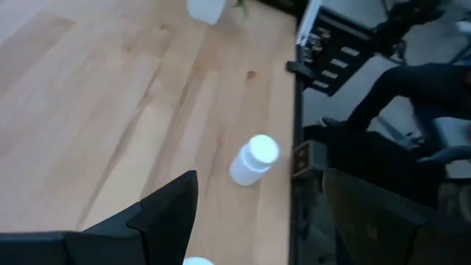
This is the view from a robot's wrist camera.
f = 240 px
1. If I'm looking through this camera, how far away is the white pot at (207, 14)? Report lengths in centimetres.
43.5 centimetres
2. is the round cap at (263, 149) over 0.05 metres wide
no
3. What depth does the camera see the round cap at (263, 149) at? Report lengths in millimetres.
265 millimetres
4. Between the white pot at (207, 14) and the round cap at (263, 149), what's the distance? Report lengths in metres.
0.305 metres
